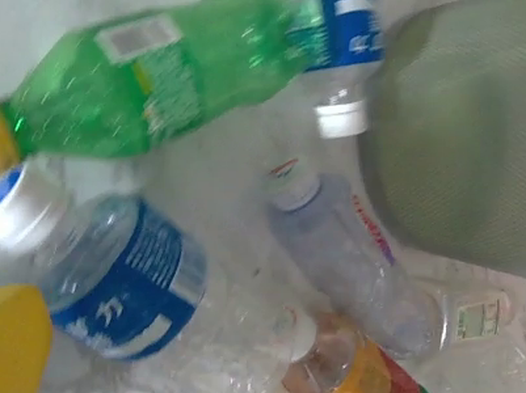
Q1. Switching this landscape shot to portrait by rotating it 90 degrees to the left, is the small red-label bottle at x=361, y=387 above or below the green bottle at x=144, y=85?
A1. Above

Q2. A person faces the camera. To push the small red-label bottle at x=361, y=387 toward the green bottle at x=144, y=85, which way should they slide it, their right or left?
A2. Right

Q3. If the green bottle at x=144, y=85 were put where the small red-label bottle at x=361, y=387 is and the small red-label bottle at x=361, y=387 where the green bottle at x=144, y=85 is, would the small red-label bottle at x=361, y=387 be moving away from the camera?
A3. No

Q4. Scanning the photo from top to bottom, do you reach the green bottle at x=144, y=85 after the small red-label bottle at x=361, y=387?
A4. No

